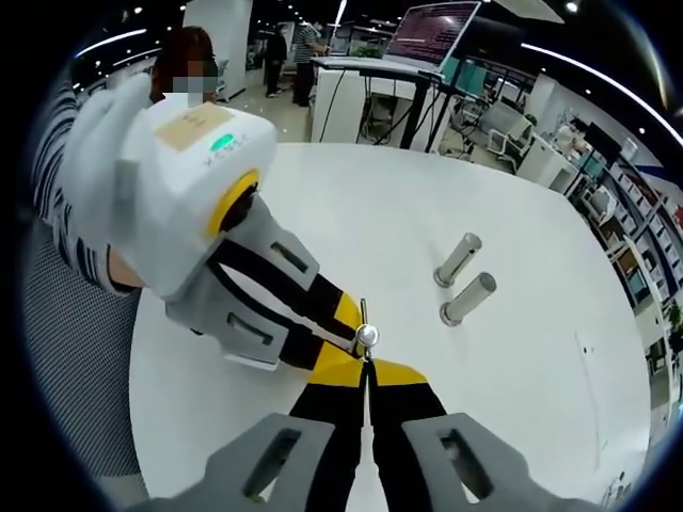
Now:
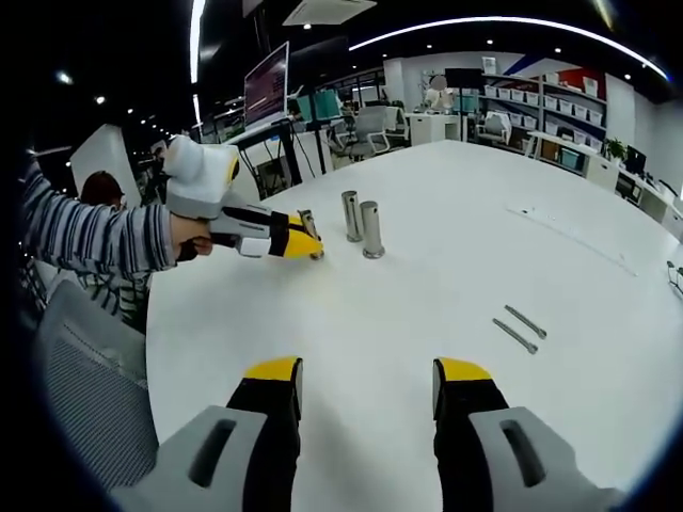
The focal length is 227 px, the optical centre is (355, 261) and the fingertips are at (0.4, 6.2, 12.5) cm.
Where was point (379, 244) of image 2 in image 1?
[462, 316]
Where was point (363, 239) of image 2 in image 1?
[452, 295]
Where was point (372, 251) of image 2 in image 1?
[451, 316]
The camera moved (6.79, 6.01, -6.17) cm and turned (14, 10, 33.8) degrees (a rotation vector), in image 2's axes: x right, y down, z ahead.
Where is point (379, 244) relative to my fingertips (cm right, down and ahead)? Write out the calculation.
Same point in image 1: (462, 316)
Lens distortion: too large to triangulate
Estimated depth ≈ 26.0 cm
Right of the camera = (x - centre x) × depth / focal length = (379 - 355) × 26.0 / 227 = 2.7 cm
Down from the camera = (y - centre y) × depth / focal length = (244 - 261) × 26.0 / 227 = -1.9 cm
Offset = (right, down, depth) - fingertips = (2.7, -1.9, 26.0) - (0.4, 6.2, 12.5) = (2.3, -8.1, 13.5) cm
Would closing now pinch that exact spot? no
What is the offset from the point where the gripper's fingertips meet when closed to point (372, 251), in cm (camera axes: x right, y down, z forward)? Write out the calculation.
Same point in image 1: (451, 316)
Lens distortion: too large to triangulate
Estimated depth ≈ 26.2 cm
Right of the camera = (x - centre x) × depth / focal length = (372 - 355) × 26.2 / 227 = 2.0 cm
Down from the camera = (y - centre y) × depth / focal length = (251 - 261) × 26.2 / 227 = -1.2 cm
Offset = (right, down, depth) - fingertips = (2.0, -1.2, 26.2) - (0.4, 6.2, 12.5) = (1.6, -7.4, 13.7) cm
Would closing now pinch that exact spot? no
